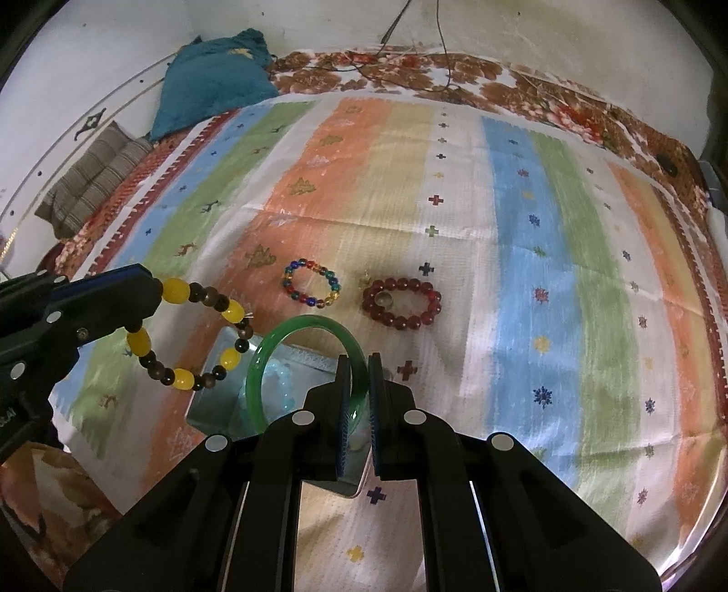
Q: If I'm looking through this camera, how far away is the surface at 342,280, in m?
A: about 0.299 m
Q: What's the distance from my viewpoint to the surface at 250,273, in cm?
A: about 30.6 cm
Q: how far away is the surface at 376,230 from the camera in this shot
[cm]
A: about 33.0 cm
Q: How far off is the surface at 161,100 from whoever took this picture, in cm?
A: about 53.0 cm
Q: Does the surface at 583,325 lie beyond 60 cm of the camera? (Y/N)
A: N
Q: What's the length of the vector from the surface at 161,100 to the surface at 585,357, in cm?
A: about 114.5 cm
